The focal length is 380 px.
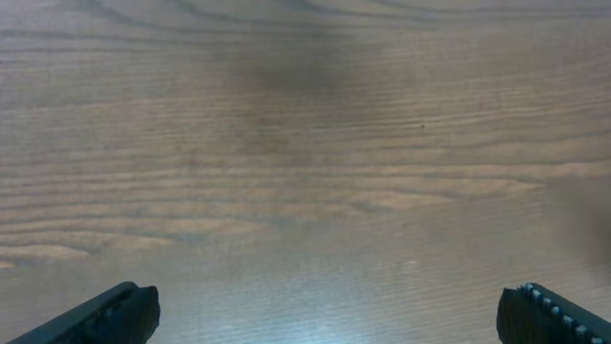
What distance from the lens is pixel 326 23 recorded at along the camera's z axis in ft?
1.331

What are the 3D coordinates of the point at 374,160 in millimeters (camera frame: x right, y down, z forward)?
(70, -11, 378)

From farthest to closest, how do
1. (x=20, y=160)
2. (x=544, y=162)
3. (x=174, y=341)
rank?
1. (x=544, y=162)
2. (x=20, y=160)
3. (x=174, y=341)

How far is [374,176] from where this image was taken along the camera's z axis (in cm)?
37.5

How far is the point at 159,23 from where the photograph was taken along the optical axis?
39.4 cm

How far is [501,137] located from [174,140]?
1.099 feet

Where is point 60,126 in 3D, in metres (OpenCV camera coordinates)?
(-0.228, -0.042, 0.368)

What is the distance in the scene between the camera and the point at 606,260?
37.1cm

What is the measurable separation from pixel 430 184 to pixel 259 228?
174 mm

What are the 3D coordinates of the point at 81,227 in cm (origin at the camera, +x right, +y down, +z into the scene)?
(-19.9, 4.9, 35.1)

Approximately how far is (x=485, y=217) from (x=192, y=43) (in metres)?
0.346

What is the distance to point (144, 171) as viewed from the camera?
36.3 centimetres

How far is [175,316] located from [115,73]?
0.238m

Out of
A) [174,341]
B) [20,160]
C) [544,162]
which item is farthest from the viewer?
[544,162]

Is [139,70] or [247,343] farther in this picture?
[139,70]

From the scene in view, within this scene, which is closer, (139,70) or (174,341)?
(174,341)

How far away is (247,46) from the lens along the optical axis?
15.55 inches

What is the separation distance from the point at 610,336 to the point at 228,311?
31.9 cm

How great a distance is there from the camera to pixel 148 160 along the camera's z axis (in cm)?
36.6

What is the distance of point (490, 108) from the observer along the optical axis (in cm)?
39.8

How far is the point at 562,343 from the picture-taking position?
0.074m

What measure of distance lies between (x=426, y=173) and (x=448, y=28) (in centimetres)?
17.0
